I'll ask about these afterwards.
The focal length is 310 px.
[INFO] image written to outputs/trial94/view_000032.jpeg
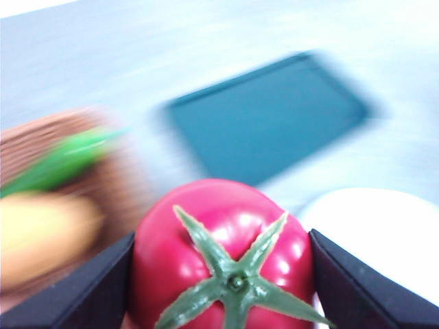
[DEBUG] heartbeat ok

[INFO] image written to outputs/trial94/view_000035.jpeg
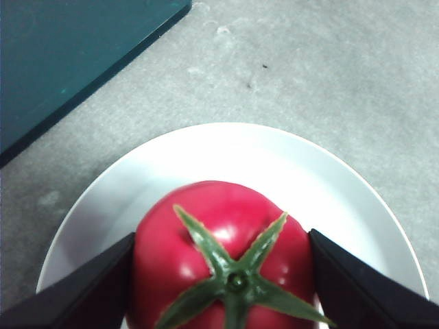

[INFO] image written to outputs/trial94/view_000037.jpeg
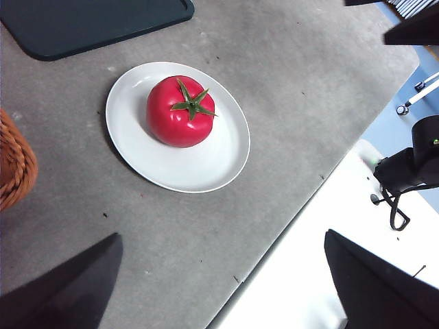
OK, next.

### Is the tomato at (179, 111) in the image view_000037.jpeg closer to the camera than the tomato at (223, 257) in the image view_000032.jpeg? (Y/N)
N

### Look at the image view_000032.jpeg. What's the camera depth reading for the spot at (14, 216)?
0.233 m

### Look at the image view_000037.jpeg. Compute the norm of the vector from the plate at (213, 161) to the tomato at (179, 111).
0.086 m

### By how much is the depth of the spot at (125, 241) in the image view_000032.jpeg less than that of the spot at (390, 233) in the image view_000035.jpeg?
0.068 m

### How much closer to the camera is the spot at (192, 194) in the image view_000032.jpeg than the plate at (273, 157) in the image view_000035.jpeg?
0.078 m

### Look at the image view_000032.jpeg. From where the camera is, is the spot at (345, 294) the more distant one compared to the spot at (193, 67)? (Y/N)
N

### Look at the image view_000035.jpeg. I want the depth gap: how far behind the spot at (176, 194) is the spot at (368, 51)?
0.132 m

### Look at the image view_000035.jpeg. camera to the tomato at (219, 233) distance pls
0.116 m

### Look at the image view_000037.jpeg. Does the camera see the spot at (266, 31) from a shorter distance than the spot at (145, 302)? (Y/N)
N

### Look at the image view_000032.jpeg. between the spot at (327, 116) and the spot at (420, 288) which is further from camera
the spot at (327, 116)

